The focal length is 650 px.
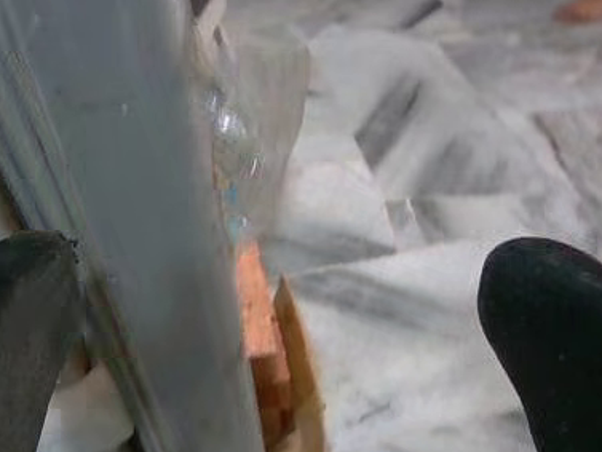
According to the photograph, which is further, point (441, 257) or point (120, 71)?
point (441, 257)

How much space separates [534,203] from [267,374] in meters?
0.64

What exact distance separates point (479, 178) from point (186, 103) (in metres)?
1.18

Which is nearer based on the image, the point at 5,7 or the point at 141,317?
the point at 5,7

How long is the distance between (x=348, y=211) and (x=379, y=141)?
220 millimetres

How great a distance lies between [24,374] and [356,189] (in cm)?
115.0

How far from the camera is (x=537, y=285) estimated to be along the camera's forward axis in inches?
3.60

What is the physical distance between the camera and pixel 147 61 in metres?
0.11

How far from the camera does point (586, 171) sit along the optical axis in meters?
1.25

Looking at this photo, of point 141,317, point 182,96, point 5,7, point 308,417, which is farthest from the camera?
point 308,417

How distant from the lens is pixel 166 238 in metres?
0.14

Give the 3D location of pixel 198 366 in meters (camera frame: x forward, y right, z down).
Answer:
(0.178, -0.028, 0.038)

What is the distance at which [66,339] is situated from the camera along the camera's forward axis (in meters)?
0.10

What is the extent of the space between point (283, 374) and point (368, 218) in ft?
1.42

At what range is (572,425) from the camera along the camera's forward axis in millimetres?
81

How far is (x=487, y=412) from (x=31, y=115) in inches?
35.67

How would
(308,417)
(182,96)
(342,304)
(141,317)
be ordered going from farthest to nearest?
(342,304), (308,417), (141,317), (182,96)

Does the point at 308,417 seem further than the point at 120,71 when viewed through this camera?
Yes

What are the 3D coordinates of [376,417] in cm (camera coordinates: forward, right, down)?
(90.9, 10.1, 26.3)

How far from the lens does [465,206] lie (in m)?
1.18

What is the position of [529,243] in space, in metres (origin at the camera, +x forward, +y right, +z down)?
(0.101, 0.034, 0.003)

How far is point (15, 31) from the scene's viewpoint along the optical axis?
9.7cm

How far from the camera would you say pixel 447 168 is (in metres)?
1.26
